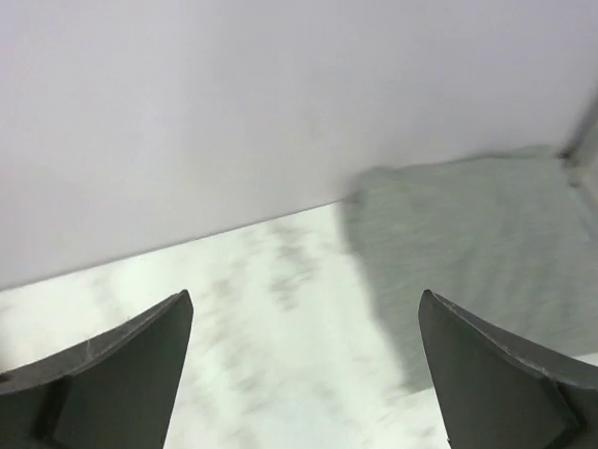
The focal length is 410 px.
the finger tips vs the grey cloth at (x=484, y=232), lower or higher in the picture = lower
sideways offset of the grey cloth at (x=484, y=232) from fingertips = right 22 centimetres
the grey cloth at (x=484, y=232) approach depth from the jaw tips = 26 centimetres
